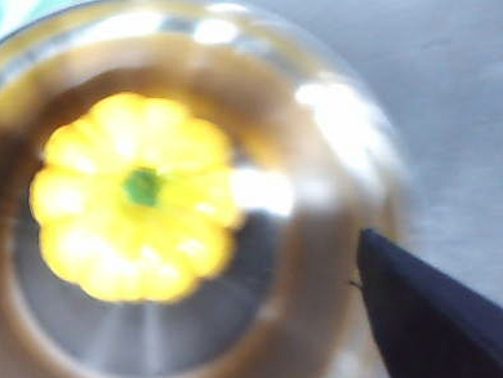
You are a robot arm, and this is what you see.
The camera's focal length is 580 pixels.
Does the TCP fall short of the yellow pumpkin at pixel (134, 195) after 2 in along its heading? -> Yes
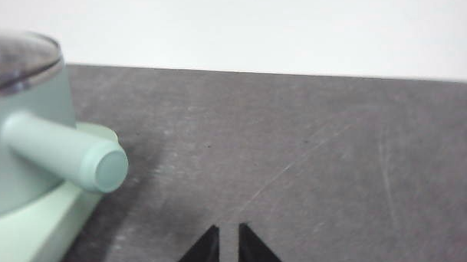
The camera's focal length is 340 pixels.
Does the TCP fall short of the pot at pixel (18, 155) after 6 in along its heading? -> No
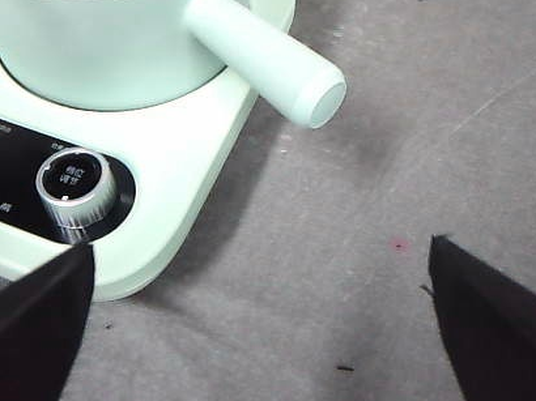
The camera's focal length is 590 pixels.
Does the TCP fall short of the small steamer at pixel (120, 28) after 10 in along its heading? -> No
